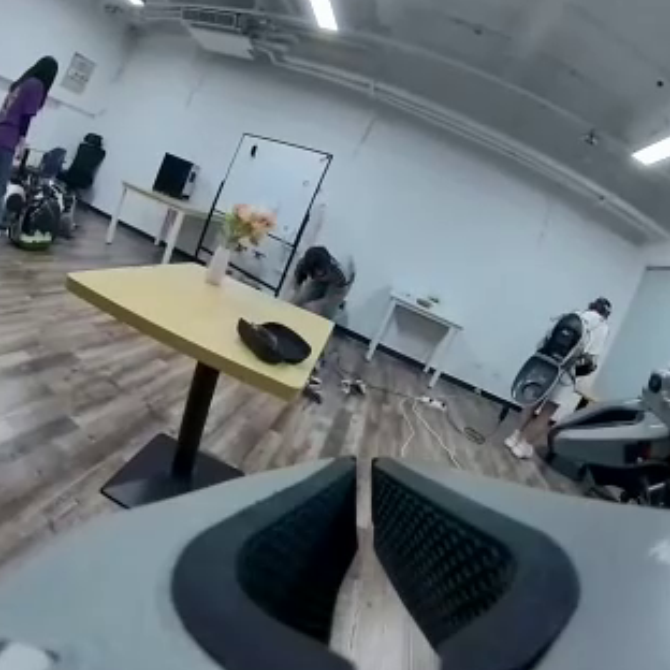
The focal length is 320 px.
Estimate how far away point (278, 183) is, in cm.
301.3
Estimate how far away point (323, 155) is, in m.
2.82
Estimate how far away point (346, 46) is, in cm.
346.1
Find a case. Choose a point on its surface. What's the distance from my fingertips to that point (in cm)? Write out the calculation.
Where the fingertips would meet: pixel (384, 451), depth ≈ 11.0 cm
Case: pixel (269, 342), depth ≈ 69.2 cm
Ahead = object depth − fingertip depth = 69.2 − 11.0 = 58.2 cm
Right of the fingertips ≈ -21.1 cm
Down from the fingertips ≈ 3.4 cm
Distance = √(ahead² + right² + down²) = √(58.2² + (-21.1)² + 3.4²) = 62.0 cm
